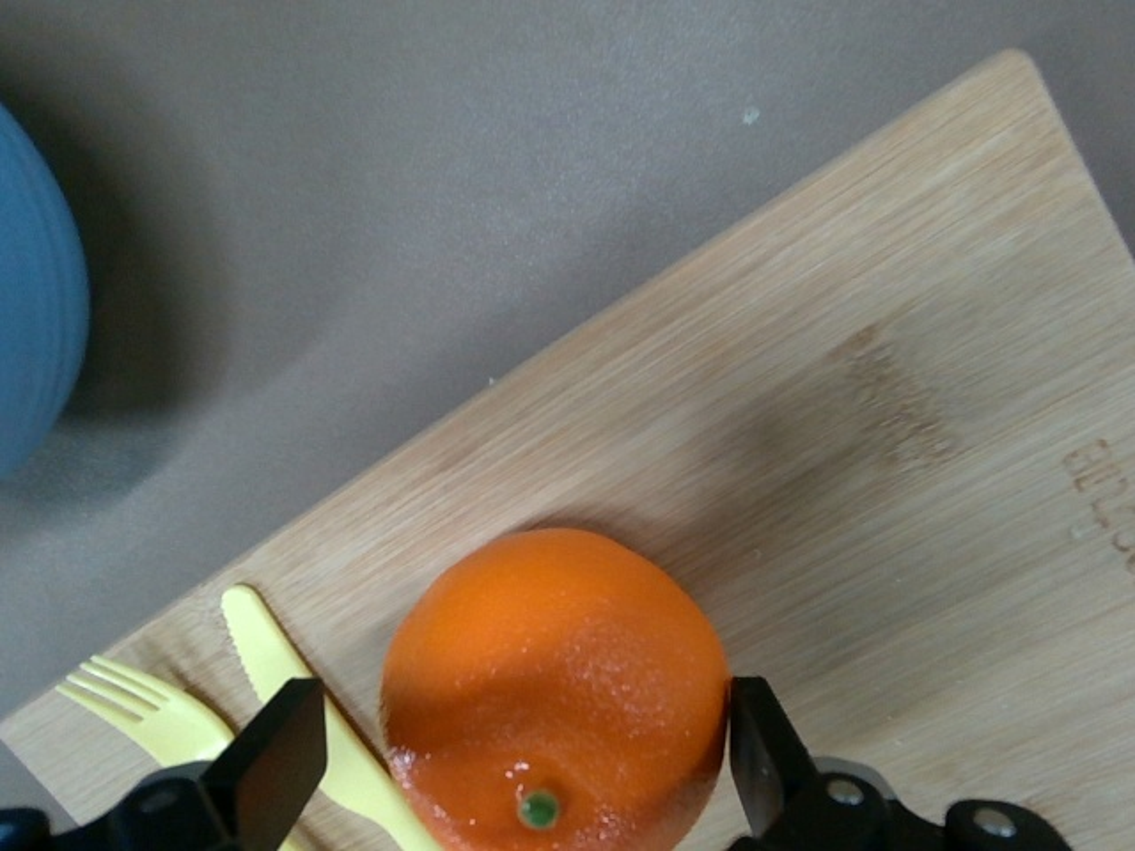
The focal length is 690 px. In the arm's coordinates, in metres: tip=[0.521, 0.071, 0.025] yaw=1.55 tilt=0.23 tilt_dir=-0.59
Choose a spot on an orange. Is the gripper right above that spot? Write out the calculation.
Orange: at (557, 674)
Spot straight below the gripper: (530, 692)
Offset right in the picture ≈ 0.011 m
Offset up in the picture ≈ 0.025 m
Picture right, in the arm's axes = (cos(yaw), sin(yaw)) = (cos(1.55), sin(1.55)) = (0.021, 1.000)
Picture up, in the arm's axes = (-sin(yaw), cos(yaw)) = (-1.000, 0.021)
Move = offset right × picture right + offset up × picture up = 0.011 × (0.021, 1.000) + 0.025 × (-1.000, 0.021) = (-0.025, 0.012) m
Goal = tip + move = (0.521, 0.071) + (-0.025, 0.012) = (0.496, 0.083) m
Length of the move = √((-0.025)² + 0.012²) = 0.028 m
Lined up (within 0.02 m)? 0.028 ≥ 0.02, so no
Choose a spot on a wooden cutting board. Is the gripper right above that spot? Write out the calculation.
Wooden cutting board: at (857, 421)
Spot straight below the gripper: (530, 692)
Offset right in the picture ≈ 0.076 m
Offset up in the picture ≈ 0.062 m
Picture right, in the arm's axes = (cos(yaw), sin(yaw)) = (cos(1.55), sin(1.55)) = (0.021, 1.000)
Picture up, in the arm's axes = (-sin(yaw), cos(yaw)) = (-1.000, 0.021)
Move = offset right × picture right + offset up × picture up = 0.076 × (0.021, 1.000) + 0.062 × (-1.000, 0.021) = (-0.060, 0.077) m
Goal = tip + move = (0.521, 0.071) + (-0.060, 0.077) = (0.461, 0.148) m
Length of the move = √((-0.060)² + 0.077²) = 0.098 m
Lined up (within 0.02 m)? 0.098 ≥ 0.02, so no
